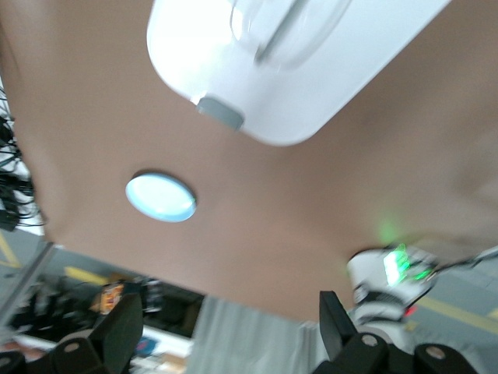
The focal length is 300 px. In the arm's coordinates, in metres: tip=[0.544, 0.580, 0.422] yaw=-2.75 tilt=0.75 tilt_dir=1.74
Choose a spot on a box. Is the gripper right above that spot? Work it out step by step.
Box: at (279, 85)
Spot straight below the gripper: (285, 65)
Gap right in the picture ≈ -0.004 m
Gap up in the picture ≈ -0.026 m
Picture right, in the arm's axes = (cos(yaw), sin(yaw)) = (cos(-2.75), sin(-2.75)) = (-0.924, -0.382)
Picture up, in the arm's axes = (-sin(yaw), cos(yaw)) = (0.382, -0.924)
Move = gap right × picture right + gap up × picture up = -0.004 × (-0.924, -0.382) + (-0.026) × (0.382, -0.924) = (-0.006, 0.026) m
New position = tip + move = (0.544, 0.580) + (-0.006, 0.026) = (0.538, 0.606) m
Distance to move = √((-0.006)² + 0.026²) = 0.027 m
Lined up (within 0.02 m)? 0.027 ≥ 0.02, so no
